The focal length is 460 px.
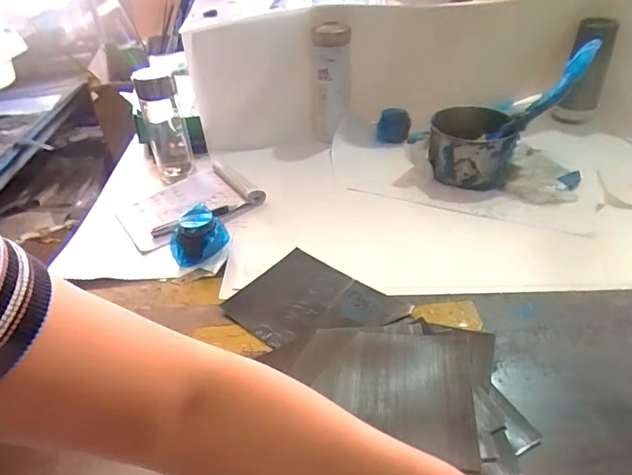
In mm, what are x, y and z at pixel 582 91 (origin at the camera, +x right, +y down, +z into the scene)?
(508, -277, 873)

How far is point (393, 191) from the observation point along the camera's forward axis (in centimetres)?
78.7

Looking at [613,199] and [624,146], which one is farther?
[624,146]

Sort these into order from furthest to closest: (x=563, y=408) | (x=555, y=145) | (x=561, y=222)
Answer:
(x=555, y=145)
(x=561, y=222)
(x=563, y=408)

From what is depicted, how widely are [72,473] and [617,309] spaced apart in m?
0.605

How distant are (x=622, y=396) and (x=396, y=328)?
0.229m

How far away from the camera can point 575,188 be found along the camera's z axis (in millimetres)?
723

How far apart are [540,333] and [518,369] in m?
0.062

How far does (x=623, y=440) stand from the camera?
41.8 cm

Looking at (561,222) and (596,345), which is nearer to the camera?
(596,345)

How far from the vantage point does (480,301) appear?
56.5 cm

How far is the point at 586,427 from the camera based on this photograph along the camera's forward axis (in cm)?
43.2

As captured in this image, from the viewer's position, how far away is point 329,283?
602mm

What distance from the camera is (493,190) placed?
750 millimetres

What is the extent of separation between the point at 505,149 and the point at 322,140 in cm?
38.2

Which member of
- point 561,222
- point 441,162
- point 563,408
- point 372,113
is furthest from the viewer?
point 372,113

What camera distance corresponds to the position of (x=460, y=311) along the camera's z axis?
1.791 ft

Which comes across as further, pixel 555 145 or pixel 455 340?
pixel 555 145

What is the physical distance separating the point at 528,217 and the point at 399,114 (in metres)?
0.351

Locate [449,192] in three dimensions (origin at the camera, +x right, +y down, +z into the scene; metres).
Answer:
(0.226, -0.076, 0.775)

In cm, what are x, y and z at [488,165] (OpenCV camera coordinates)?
(27.7, -11.5, 73.2)

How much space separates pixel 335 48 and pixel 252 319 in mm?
549

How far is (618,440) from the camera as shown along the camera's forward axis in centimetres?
41.9
